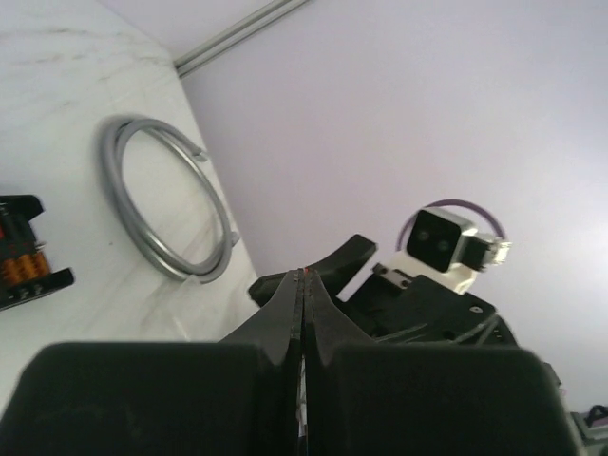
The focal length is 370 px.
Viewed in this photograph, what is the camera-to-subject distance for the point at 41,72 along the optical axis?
427 millimetres

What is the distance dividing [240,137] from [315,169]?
0.188 meters

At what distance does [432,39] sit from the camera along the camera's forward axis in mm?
732

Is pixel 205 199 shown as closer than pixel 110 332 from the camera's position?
No

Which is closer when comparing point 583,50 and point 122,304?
point 122,304

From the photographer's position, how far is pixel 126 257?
17.37 inches

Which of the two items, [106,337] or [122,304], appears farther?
[122,304]

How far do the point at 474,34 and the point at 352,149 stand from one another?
12.49 inches

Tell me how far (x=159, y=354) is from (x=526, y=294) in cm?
81.9

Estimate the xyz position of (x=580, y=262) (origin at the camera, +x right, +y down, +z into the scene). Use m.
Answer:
(0.518, 0.062, 0.688)

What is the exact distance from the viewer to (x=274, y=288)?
0.224 metres

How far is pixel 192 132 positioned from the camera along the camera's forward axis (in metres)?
0.758

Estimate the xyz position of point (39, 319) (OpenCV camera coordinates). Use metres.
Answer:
(-0.227, 0.077, 0.315)

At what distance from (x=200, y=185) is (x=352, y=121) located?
33.8 centimetres

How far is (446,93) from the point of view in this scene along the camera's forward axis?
730 mm

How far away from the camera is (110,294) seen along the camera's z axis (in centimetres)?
39.7

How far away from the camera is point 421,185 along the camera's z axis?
0.749 m

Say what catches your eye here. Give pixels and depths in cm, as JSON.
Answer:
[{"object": "fuse box", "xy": [21, 253], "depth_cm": 29.5}]
